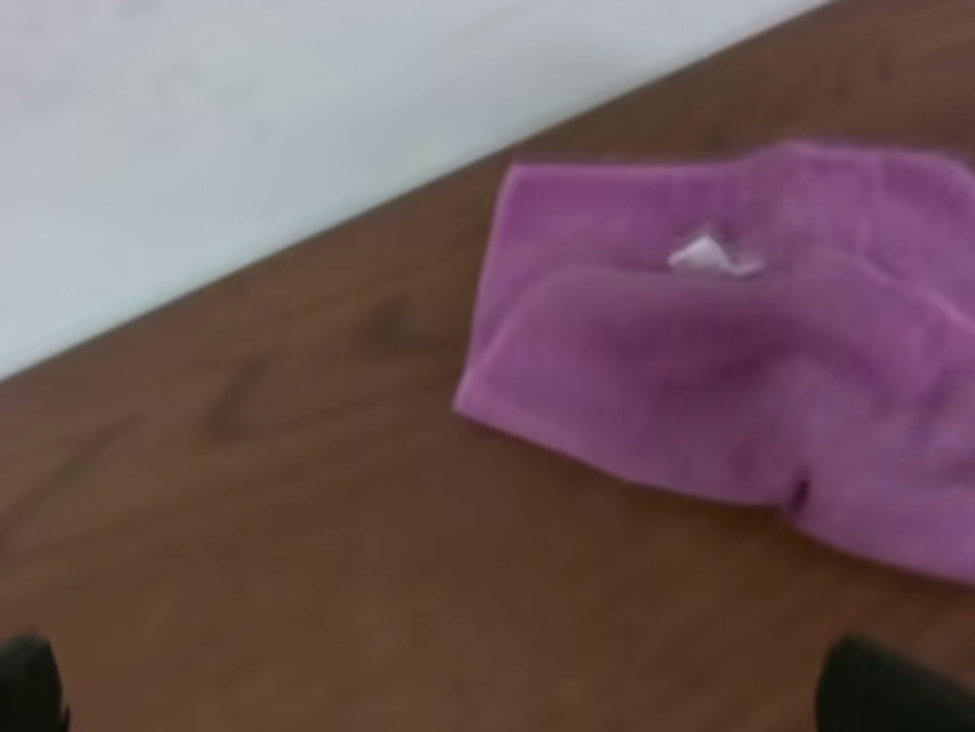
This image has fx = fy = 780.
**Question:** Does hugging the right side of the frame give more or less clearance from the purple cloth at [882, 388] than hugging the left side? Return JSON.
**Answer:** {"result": "less"}

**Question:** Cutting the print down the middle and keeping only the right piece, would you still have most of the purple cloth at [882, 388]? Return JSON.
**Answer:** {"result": "yes"}

